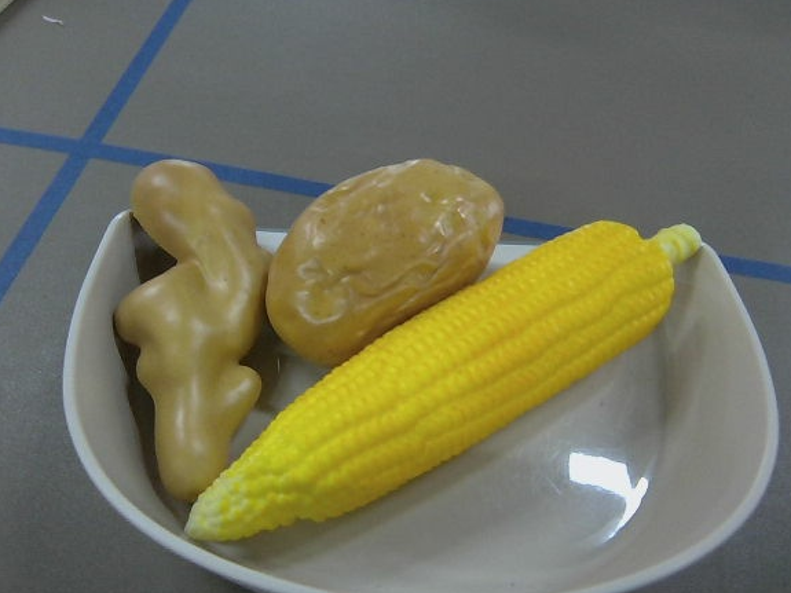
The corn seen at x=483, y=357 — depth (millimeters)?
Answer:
The distance from the camera to the corn seen at x=483, y=357 is 192 millimeters.
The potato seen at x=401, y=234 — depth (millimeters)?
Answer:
The distance from the camera to the potato seen at x=401, y=234 is 204 millimeters.
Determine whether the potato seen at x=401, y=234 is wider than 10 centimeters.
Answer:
nope
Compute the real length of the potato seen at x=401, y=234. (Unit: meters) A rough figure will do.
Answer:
The span of the potato seen at x=401, y=234 along its longest direction is 0.09 meters.
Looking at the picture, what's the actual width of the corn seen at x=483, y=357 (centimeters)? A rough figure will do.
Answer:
The span of the corn seen at x=483, y=357 from edge to edge is 4 centimeters.
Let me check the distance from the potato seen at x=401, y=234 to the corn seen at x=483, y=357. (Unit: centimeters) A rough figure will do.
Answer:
The actual distance between the potato seen at x=401, y=234 and the corn seen at x=483, y=357 is close to 5 centimeters.
